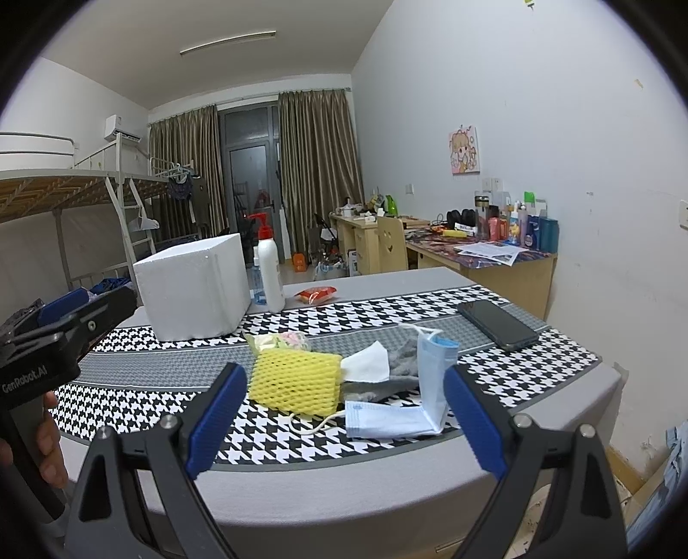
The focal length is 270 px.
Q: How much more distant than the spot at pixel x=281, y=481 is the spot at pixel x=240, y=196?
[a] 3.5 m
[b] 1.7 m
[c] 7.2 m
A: [a] 3.5 m
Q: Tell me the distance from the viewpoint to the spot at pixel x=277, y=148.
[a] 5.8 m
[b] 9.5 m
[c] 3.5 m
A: [c] 3.5 m
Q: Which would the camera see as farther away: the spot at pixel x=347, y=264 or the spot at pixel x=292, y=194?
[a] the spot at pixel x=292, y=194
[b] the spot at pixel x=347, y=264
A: [a] the spot at pixel x=292, y=194
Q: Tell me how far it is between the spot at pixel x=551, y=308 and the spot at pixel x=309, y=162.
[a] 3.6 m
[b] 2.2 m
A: [a] 3.6 m
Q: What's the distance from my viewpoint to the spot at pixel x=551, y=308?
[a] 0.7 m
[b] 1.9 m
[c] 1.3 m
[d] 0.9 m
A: [d] 0.9 m
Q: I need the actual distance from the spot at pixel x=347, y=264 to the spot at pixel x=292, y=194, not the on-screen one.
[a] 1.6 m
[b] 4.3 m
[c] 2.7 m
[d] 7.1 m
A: [a] 1.6 m
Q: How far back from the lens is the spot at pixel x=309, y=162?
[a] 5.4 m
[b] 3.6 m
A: [b] 3.6 m
